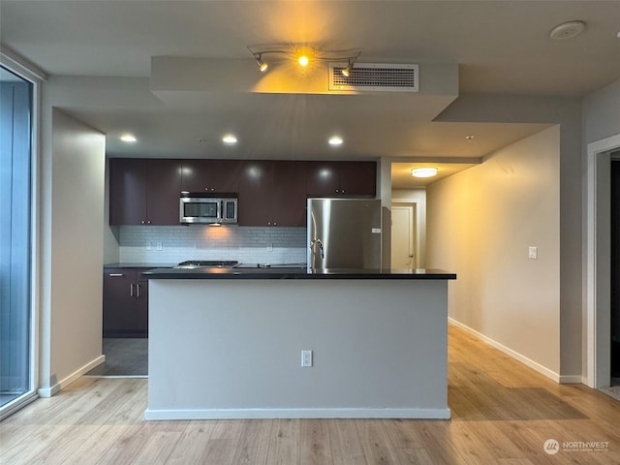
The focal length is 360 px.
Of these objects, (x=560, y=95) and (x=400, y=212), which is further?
(x=400, y=212)

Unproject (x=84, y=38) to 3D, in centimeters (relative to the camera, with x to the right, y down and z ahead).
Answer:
(-141, -121, 228)

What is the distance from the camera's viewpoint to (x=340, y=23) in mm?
2076

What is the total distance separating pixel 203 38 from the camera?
224 centimetres

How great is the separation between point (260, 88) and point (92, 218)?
2112mm

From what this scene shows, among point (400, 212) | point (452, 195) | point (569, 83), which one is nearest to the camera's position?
point (569, 83)

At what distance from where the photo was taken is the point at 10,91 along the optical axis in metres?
2.66

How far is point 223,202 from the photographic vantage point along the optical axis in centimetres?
466

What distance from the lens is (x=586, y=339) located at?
312cm

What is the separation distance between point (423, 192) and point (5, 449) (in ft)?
19.8

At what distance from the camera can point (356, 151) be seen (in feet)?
13.8

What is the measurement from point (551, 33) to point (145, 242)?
484 centimetres

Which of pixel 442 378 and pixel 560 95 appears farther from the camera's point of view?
pixel 560 95

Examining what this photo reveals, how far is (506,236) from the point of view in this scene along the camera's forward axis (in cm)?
393

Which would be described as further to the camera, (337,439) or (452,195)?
(452,195)

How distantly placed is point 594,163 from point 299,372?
2949 mm

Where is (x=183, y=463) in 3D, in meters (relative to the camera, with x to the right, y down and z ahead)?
(-0.68, 1.24, 1.96)

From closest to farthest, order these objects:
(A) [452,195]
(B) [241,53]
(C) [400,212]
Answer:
1. (B) [241,53]
2. (A) [452,195]
3. (C) [400,212]

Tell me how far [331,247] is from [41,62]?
3.07m

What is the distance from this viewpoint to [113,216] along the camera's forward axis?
4.71 meters

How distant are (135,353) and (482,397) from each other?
3349 millimetres

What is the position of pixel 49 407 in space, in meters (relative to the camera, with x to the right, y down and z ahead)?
(-1.87, 1.25, 2.62)

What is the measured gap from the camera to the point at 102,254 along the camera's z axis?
11.8 ft
